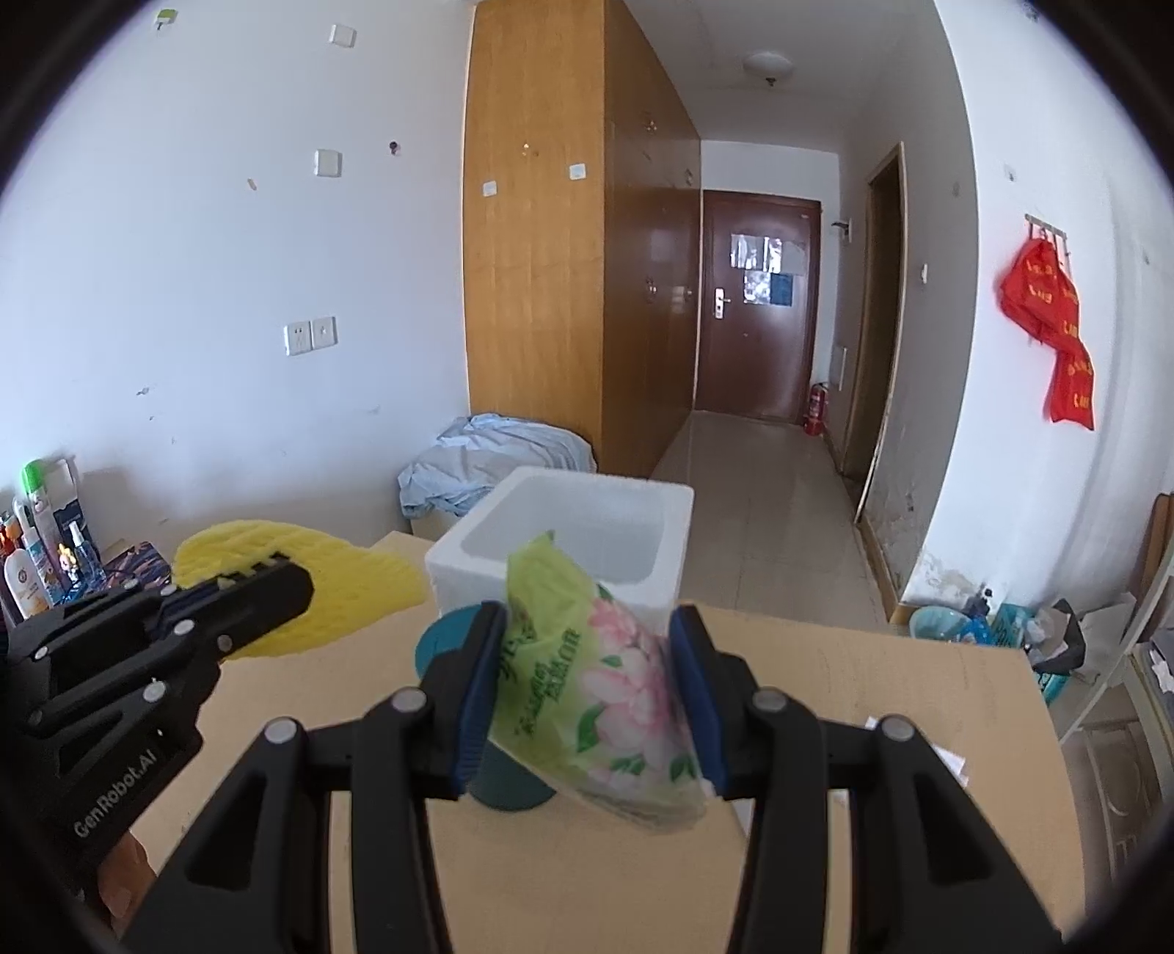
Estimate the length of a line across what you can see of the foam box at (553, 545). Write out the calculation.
Actual span ≈ 17.9 cm
Edge pixels: (444, 535), (684, 558)
Apparent span = √((684 - 444)² + (558 - 535)²) = 241 px
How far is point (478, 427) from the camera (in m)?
1.767
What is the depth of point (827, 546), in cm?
197.6
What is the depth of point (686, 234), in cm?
270.5
